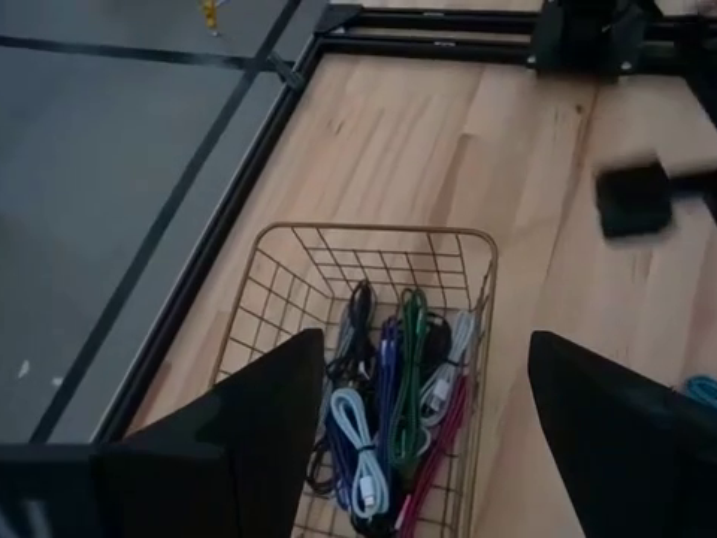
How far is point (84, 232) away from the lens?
6.456ft

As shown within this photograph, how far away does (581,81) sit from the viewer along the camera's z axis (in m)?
0.568

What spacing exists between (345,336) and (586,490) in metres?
0.418

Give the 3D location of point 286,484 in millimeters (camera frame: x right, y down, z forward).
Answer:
(-12, 36, 81)

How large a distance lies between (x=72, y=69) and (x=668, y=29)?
275.0 centimetres

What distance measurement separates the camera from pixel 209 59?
2.220 m

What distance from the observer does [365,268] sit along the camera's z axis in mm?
540

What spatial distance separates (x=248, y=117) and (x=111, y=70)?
938mm

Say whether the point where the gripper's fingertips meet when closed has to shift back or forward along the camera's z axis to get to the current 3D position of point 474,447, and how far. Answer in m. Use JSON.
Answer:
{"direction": "forward", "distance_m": 0.321}

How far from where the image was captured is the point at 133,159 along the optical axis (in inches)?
81.33

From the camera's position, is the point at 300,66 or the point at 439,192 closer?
the point at 439,192

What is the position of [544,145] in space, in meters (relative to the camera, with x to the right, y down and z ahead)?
(0.215, -0.142, 0.546)

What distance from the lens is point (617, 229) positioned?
231mm

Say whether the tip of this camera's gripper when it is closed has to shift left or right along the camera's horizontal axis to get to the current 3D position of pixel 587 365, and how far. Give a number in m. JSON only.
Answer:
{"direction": "right", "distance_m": 0.023}

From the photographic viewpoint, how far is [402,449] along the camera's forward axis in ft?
1.355

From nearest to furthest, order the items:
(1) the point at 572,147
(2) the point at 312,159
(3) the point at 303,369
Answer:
1. (3) the point at 303,369
2. (1) the point at 572,147
3. (2) the point at 312,159

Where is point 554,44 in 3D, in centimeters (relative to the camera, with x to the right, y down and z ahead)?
(23.3, -26.7, 55.8)

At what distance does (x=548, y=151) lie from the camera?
541 millimetres

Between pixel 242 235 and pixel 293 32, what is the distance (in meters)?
1.799

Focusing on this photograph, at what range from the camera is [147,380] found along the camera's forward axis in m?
0.567

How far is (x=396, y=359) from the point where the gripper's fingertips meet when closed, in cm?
34.6

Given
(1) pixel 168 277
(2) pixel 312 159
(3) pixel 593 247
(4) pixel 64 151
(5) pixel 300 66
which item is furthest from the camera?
(4) pixel 64 151

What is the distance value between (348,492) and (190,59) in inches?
90.77

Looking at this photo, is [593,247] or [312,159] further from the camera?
[312,159]

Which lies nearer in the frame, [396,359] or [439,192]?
[396,359]

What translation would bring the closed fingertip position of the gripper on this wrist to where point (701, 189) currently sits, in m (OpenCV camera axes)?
(0.152, -0.060, 0.119)

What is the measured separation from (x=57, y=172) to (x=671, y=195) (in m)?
2.472
